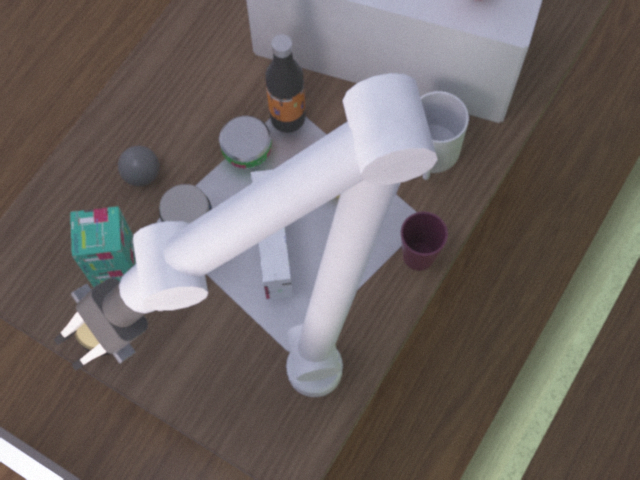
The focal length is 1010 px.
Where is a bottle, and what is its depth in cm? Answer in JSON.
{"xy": [285, 87], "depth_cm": 156.0}
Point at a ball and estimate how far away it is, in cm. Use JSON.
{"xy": [138, 166], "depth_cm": 160.6}
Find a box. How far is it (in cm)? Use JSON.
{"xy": [102, 244], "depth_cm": 141.8}
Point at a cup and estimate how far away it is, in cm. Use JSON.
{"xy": [422, 239], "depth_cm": 160.7}
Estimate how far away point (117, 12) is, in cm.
249.6
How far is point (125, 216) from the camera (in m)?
1.64
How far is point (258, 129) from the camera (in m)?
1.66
